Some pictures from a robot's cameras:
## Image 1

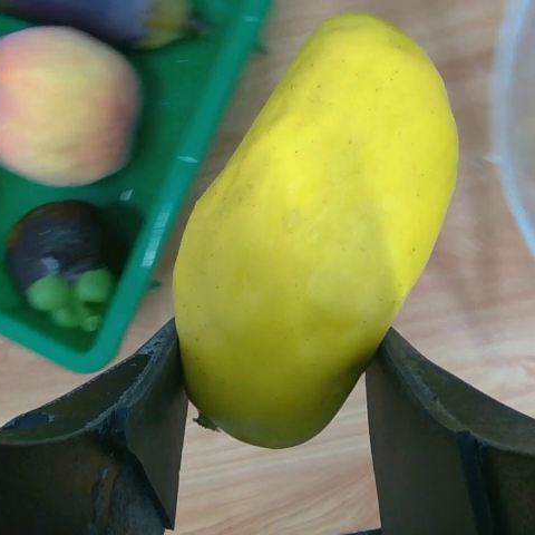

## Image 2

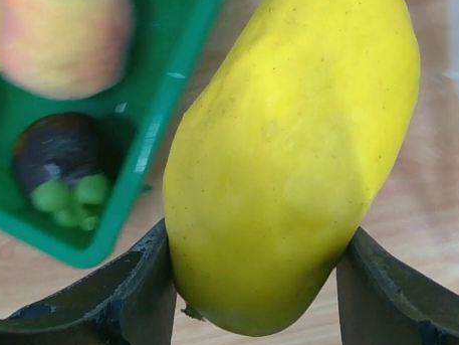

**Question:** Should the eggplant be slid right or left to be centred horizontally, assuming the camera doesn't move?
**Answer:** right

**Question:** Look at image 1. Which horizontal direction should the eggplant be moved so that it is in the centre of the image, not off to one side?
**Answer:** right

